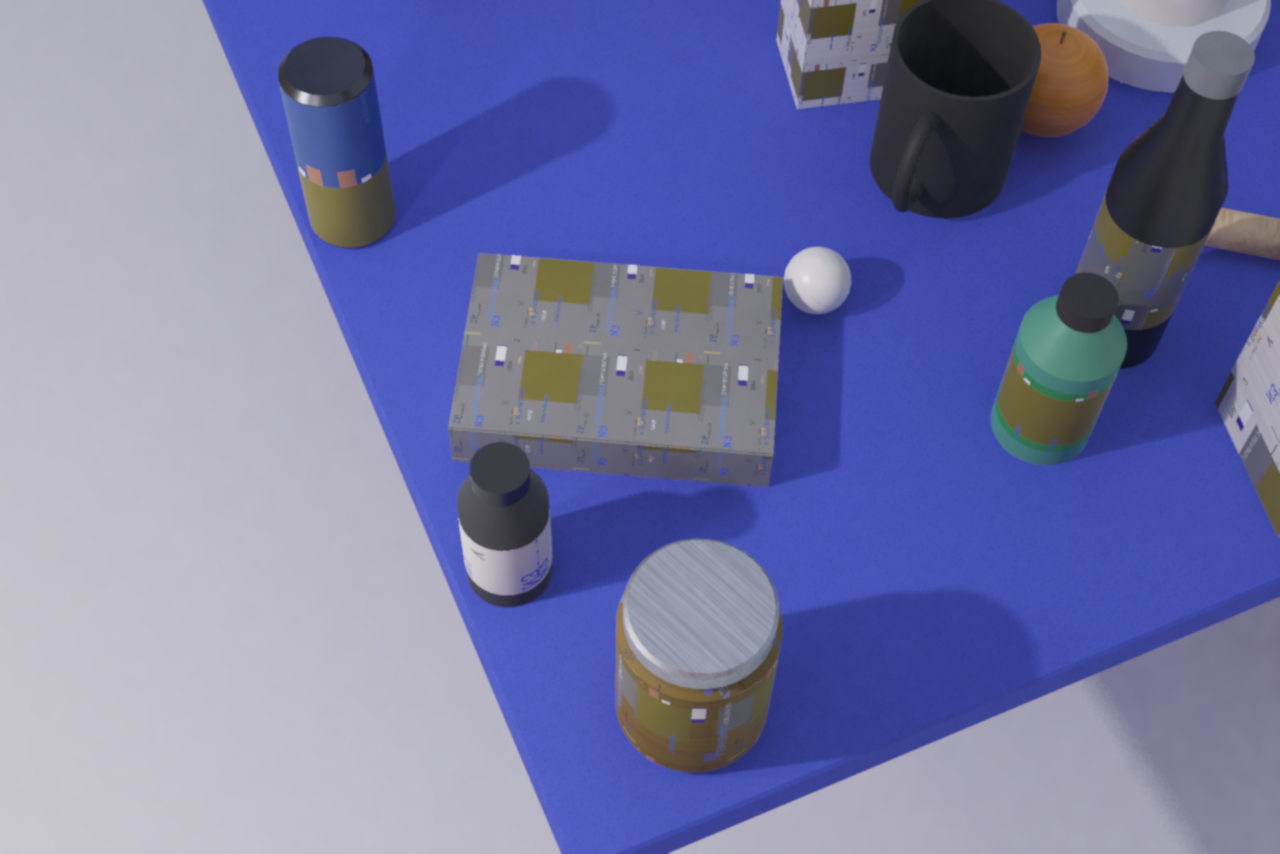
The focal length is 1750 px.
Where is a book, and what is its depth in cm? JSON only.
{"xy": [621, 369], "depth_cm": 99.1}
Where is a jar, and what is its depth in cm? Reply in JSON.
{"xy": [696, 654], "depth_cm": 80.8}
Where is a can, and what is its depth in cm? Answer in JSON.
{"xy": [338, 140], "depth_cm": 99.1}
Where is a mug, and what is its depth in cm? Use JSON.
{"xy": [946, 128], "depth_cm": 103.0}
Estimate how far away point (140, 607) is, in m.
1.658
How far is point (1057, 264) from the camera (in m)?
1.080
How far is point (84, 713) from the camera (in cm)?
159.9
